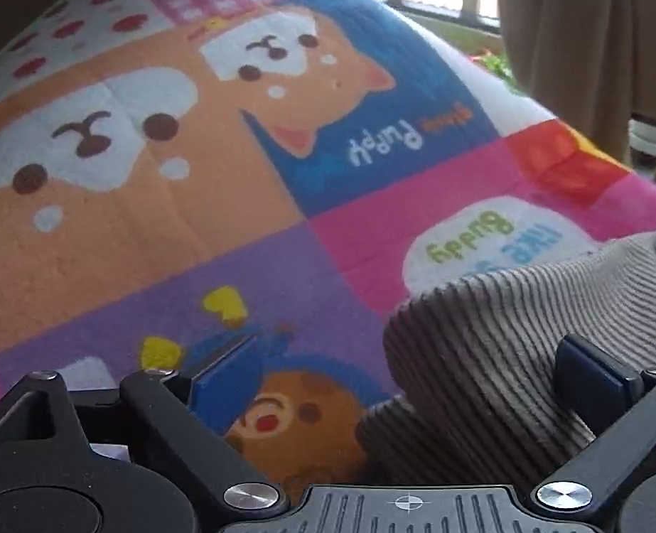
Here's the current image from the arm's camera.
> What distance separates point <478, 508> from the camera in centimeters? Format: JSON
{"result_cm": 6.2}
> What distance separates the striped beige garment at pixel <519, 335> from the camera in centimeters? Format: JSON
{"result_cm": 14.4}
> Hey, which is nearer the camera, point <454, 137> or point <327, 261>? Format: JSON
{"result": "point <327, 261>"}
